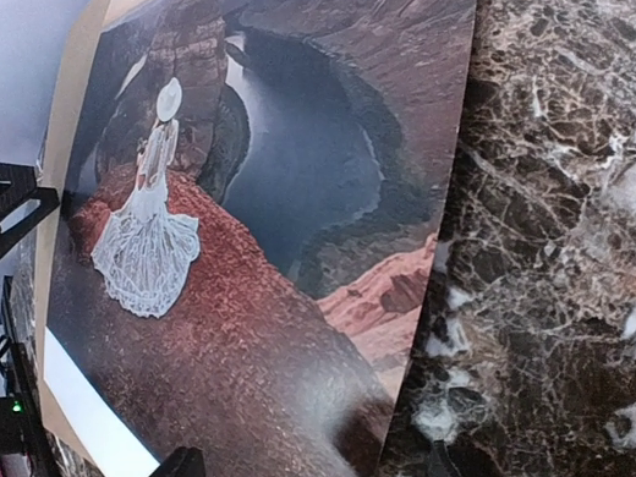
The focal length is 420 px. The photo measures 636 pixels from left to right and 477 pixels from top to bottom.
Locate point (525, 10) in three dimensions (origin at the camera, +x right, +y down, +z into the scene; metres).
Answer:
(0.055, -0.061, 0.091)

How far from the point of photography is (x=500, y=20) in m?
0.095

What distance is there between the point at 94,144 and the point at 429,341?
0.247 m

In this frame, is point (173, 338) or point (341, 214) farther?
point (173, 338)

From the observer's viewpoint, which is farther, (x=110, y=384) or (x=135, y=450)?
(x=110, y=384)

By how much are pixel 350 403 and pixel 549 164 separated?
79 mm

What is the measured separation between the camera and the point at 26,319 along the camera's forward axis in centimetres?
35.5

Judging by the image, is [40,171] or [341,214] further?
[40,171]

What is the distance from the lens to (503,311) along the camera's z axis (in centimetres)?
9.0

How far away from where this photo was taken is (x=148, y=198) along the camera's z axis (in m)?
0.187

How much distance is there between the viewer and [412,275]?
10.0 cm

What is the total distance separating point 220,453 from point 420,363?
0.085 metres

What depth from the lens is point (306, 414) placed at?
0.115 m

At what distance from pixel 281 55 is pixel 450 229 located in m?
0.085

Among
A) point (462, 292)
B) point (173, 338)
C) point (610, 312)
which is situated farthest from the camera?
point (173, 338)

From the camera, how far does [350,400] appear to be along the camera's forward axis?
10.7 cm

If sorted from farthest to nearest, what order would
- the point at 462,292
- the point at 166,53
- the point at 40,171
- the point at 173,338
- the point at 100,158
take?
the point at 40,171 → the point at 100,158 → the point at 166,53 → the point at 173,338 → the point at 462,292

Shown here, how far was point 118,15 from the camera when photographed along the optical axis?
264 mm

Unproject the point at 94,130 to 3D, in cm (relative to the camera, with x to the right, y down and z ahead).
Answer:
(-15.2, -7.5, 25.3)

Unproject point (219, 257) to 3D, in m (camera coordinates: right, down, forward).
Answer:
(-0.035, 0.007, 0.146)

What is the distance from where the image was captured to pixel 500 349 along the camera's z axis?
0.292ft

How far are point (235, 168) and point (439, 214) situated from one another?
0.079 m
